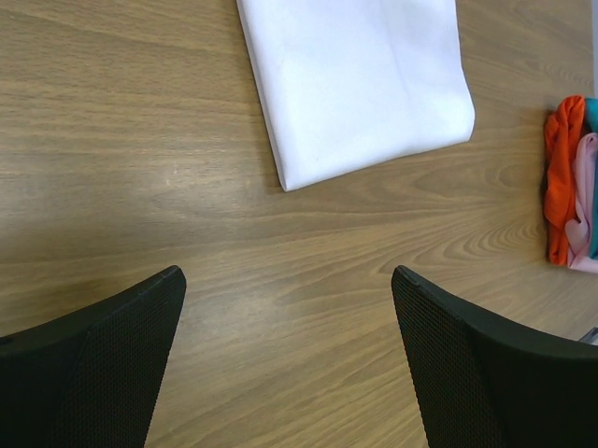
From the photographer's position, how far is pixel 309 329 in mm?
244

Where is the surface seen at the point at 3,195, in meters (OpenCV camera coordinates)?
(-0.122, -0.013, 0.148)

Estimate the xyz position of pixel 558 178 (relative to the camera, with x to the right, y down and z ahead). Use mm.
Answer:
(332, -64, 468)

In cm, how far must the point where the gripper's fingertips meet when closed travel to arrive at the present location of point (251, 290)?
7.5

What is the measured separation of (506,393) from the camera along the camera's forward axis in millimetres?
66

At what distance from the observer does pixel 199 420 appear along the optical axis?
7.78 inches

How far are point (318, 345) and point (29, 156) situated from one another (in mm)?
193

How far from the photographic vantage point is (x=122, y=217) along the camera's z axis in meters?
0.175

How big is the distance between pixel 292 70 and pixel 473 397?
0.191 meters

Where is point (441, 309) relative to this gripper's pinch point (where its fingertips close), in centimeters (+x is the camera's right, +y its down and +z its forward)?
(4.4, 0.3, -5.2)

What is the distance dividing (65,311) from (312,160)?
0.490 feet

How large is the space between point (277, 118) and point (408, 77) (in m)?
0.128

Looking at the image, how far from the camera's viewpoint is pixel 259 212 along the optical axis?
0.725ft

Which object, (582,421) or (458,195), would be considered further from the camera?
(458,195)

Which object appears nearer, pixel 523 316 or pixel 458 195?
pixel 458 195

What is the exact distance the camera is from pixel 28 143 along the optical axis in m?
0.153

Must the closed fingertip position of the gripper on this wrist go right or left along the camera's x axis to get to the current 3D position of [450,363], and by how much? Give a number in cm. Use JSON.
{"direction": "right", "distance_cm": 4.4}

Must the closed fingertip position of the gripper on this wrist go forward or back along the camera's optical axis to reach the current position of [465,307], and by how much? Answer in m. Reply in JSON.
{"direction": "back", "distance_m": 0.051}

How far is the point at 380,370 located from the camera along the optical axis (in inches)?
11.30

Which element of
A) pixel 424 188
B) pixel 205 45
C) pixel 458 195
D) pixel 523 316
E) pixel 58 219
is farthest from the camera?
pixel 523 316

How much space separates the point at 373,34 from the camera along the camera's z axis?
253mm

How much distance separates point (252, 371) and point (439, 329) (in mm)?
148

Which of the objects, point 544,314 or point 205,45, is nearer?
point 205,45

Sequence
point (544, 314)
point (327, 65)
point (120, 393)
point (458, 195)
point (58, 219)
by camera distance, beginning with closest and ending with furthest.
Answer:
1. point (120, 393)
2. point (58, 219)
3. point (327, 65)
4. point (458, 195)
5. point (544, 314)

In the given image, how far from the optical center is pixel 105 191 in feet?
0.559

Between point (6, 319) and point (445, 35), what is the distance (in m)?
0.360

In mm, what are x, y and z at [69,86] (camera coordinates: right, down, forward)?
(-104, -64, 162)
